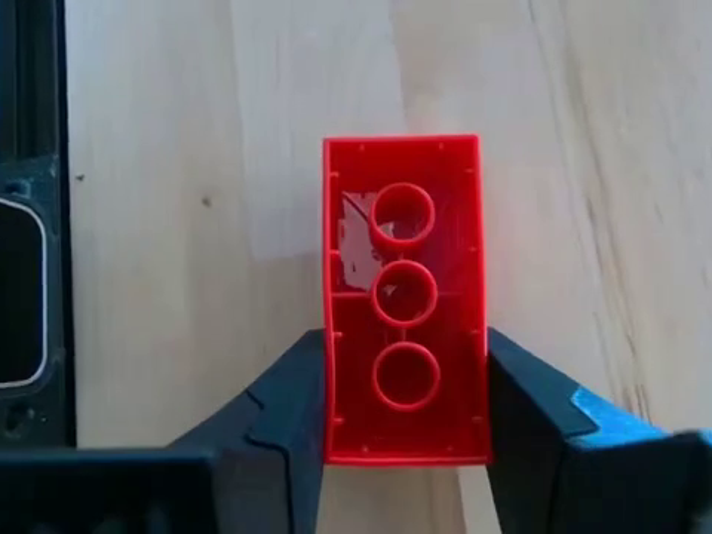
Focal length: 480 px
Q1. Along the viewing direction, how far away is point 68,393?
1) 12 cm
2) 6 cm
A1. 1)

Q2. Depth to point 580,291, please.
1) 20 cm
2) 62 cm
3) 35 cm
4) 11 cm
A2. 4)

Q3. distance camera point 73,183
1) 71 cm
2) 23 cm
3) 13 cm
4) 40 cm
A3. 3)

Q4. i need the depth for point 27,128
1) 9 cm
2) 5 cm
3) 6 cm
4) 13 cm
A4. 4)

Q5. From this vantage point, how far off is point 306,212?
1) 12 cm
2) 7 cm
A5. 1)

